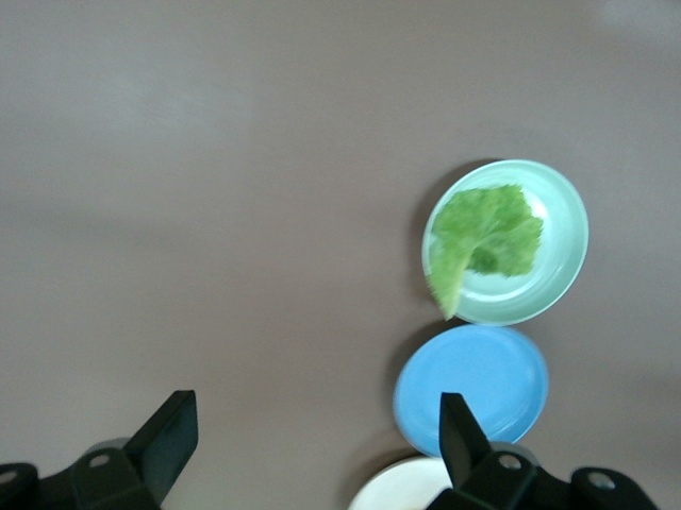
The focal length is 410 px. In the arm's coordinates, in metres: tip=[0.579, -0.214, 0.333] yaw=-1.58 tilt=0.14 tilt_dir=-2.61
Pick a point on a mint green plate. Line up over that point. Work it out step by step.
Mint green plate: at (497, 300)
Spot straight below the gripper: (314, 253)
Offset right in the image: about 0.227 m
Offset up in the image: about -0.064 m
Image right, in the arm's axes = (cos(yaw), sin(yaw)) = (cos(-1.58), sin(-1.58)) = (-0.009, -1.000)
Image up, in the arm's axes = (-sin(yaw), cos(yaw)) = (1.000, -0.009)
Move = offset right * image right + offset up * image up = 0.227 * (-0.009, -1.000) + (-0.064) * (1.000, -0.009) = (-0.066, -0.226) m
Goal = tip + move = (0.579, -0.214) + (-0.066, -0.226) = (0.513, -0.440) m
Distance to move = sqrt((-0.066)^2 + (-0.226)^2) = 0.235 m
Lined up already (within 0.02 m)? 0.235 >= 0.02, so no
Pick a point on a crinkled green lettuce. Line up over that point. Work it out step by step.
Crinkled green lettuce: at (485, 231)
Spot straight below the gripper: (314, 253)
Offset right in the image: about 0.198 m
Offset up in the image: about 0.026 m
Image right, in the arm's axes = (cos(yaw), sin(yaw)) = (cos(-1.58), sin(-1.58)) = (-0.009, -1.000)
Image up, in the arm's axes = (-sin(yaw), cos(yaw)) = (1.000, -0.009)
Move = offset right * image right + offset up * image up = 0.198 * (-0.009, -1.000) + 0.026 * (1.000, -0.009) = (0.024, -0.198) m
Goal = tip + move = (0.579, -0.214) + (0.024, -0.198) = (0.603, -0.412) m
Distance to move = sqrt(0.024^2 + (-0.198)^2) = 0.199 m
Lined up already (within 0.02 m)? 0.199 >= 0.02, so no
